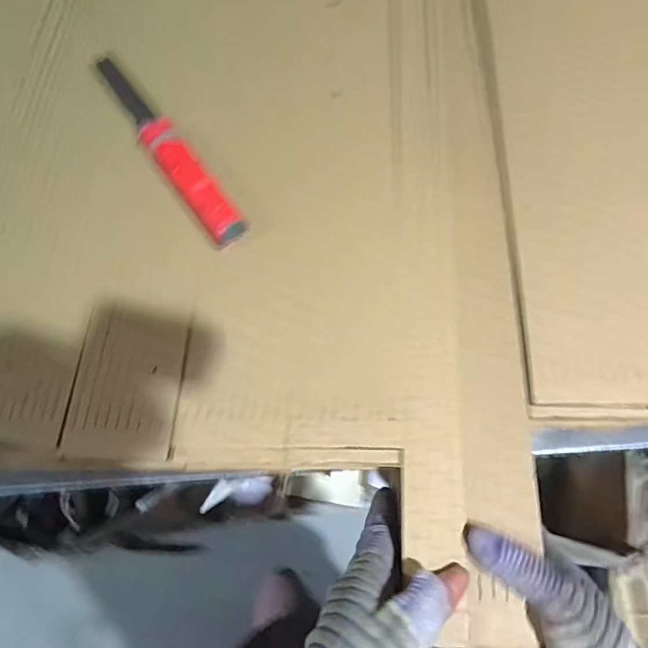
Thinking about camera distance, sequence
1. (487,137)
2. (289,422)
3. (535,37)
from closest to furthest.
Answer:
(289,422) → (487,137) → (535,37)

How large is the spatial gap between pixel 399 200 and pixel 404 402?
0.17 m

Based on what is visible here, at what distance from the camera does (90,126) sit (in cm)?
46.6

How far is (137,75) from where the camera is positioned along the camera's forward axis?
0.45m

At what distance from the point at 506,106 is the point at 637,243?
0.17 meters

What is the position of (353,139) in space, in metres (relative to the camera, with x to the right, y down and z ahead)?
(0.026, -0.165, 0.415)

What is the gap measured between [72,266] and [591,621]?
20.67 inches

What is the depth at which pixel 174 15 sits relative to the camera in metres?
0.50

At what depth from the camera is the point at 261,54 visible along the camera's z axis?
465 mm

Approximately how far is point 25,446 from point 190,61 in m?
0.38

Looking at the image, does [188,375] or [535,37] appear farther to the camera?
[535,37]

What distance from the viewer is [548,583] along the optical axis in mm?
271

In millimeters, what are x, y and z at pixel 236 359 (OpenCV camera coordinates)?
(-64, 26, 339)

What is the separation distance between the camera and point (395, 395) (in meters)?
0.33

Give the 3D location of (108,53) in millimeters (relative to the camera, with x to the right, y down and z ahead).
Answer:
(-215, -269, 461)

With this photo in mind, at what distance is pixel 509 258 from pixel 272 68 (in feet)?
0.97

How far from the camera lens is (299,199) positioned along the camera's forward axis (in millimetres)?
388

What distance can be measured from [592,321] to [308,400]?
0.727 feet

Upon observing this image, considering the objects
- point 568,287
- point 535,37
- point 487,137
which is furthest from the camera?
point 535,37

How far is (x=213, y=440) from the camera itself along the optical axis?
1.061 feet

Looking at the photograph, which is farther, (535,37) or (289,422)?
(535,37)

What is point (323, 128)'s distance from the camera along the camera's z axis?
0.42 metres
